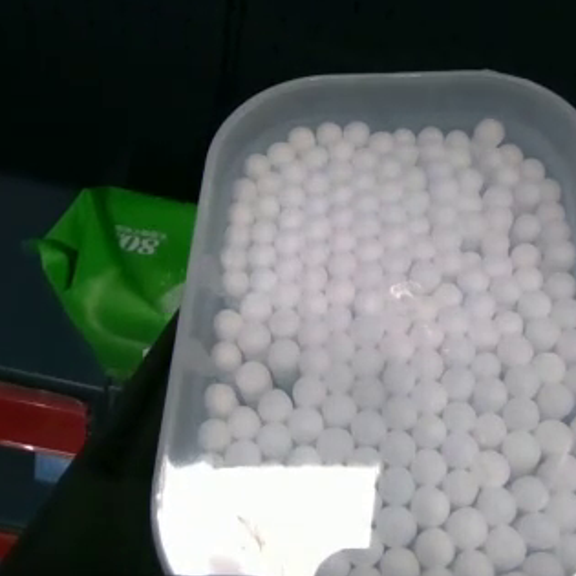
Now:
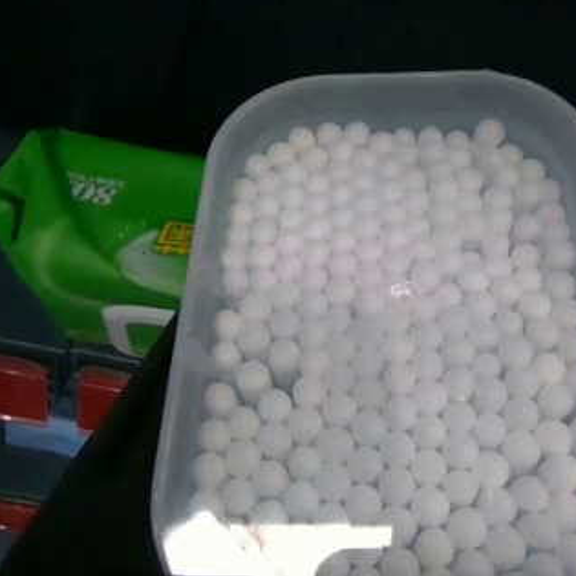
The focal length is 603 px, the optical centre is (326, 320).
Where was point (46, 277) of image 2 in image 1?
[95, 321]
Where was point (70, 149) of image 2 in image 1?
[118, 204]
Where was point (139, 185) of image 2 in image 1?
[179, 237]
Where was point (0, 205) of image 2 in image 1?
[56, 255]
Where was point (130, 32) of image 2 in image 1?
[167, 92]
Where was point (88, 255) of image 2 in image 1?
[134, 301]
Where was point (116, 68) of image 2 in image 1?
[153, 125]
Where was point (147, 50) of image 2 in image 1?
[182, 108]
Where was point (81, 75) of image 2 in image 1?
[122, 132]
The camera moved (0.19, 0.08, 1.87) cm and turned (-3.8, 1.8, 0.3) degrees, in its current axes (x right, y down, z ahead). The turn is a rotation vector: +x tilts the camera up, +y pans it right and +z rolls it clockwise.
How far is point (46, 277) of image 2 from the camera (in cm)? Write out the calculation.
Match in image 1: (95, 321)
Lens distortion: small
With the camera's turn undone = (95, 321) rotated by (3.8, -1.8, -0.3) degrees = (72, 282)
Disparity in x = 72 − 46 = 26 px
Pixels from centre = 72 − 326 = -254 px
Depth = (focal length × move right − pixels from centre × move ahead) ÷ disparity = (603 × 0.19 − (-254) × 1.87) ÷ 26 = (114.57 − (-474.98)) ÷ 26 = 589.55 ÷ 26 = 22.7 cm
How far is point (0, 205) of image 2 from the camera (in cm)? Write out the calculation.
Match in image 1: (56, 255)
Lens distortion: small
With the camera's turn undone = (56, 255) rotated by (3.8, -1.8, -0.3) degrees = (30, 214)
Disparity in x = 30 − 0 = 30 px
Pixels from centre = 30 − 326 = -296 px
Depth = (focal length × move right − pixels from centre × move ahead) ÷ disparity = (603 × 0.19 − (-296) × 1.87) ÷ 30 = (114.57 − (-553.52)) ÷ 30 = 668.09 ÷ 30 = 22.3 cm
